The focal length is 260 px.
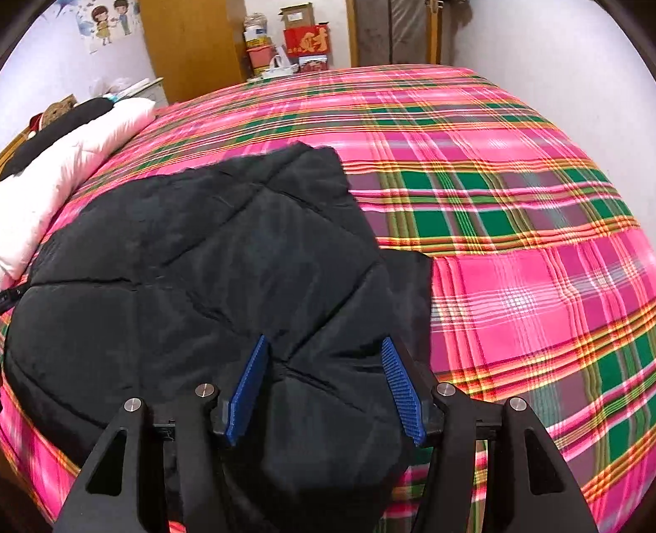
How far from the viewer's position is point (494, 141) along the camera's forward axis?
1.055ft

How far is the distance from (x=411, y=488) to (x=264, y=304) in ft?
0.486

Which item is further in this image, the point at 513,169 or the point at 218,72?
the point at 218,72

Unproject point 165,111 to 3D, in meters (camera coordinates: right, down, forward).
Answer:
(-0.742, -0.725, 0.845)

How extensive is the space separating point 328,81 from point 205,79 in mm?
1701

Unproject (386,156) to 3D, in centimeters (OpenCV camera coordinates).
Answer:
(8.0, -15.1, 32.4)

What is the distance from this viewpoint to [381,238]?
23.7cm

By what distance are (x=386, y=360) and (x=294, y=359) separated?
44mm

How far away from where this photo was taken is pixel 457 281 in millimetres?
200

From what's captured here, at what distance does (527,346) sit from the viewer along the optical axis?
6.00 inches

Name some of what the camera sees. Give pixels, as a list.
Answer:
- jacket (192,263)

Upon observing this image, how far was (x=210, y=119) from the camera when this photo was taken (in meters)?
0.576

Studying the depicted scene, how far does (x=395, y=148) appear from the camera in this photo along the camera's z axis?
1.108 feet

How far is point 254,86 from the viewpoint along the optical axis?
0.764 meters

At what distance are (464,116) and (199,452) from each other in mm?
569

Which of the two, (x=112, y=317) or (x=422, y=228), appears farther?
(x=422, y=228)

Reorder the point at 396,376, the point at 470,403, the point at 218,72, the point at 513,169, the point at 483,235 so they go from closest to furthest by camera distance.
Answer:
the point at 470,403, the point at 396,376, the point at 483,235, the point at 513,169, the point at 218,72

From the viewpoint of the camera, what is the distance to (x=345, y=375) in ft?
0.369
